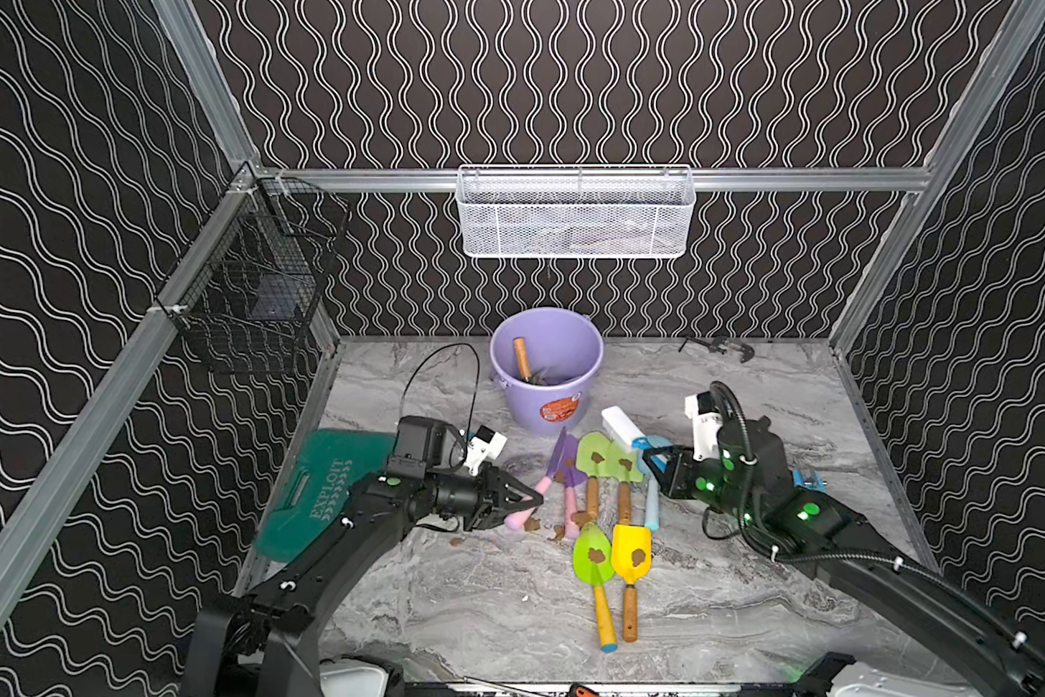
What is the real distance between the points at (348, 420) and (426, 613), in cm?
43.3
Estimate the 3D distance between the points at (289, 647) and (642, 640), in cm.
56.4
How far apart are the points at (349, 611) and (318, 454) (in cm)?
29.1
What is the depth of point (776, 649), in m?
0.823
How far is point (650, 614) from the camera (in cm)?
85.8
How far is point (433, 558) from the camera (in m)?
0.916
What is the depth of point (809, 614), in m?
0.857
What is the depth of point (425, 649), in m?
0.822
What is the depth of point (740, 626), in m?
0.841
